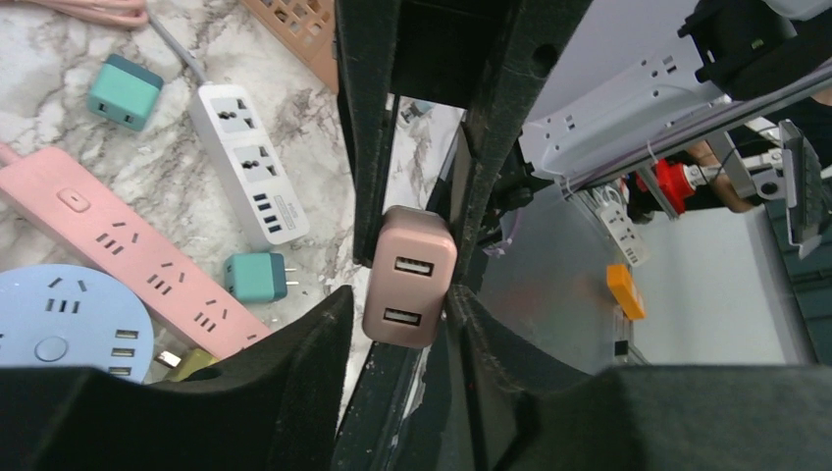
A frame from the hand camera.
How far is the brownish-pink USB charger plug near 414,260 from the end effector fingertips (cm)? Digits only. 1.7
